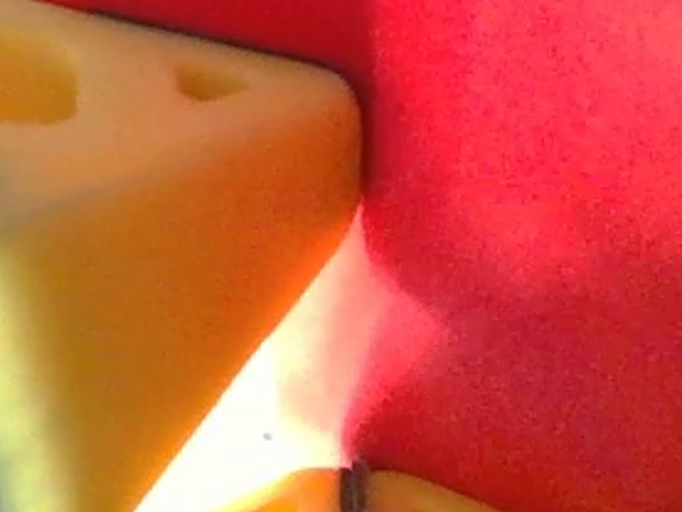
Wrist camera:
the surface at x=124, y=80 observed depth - 2.4 inches
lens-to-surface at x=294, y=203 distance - 2.8 inches
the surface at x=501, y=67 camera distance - 2.6 inches
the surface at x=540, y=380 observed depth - 2.9 inches
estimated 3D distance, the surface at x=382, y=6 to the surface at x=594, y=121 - 0.7 inches
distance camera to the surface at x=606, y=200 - 2.5 inches
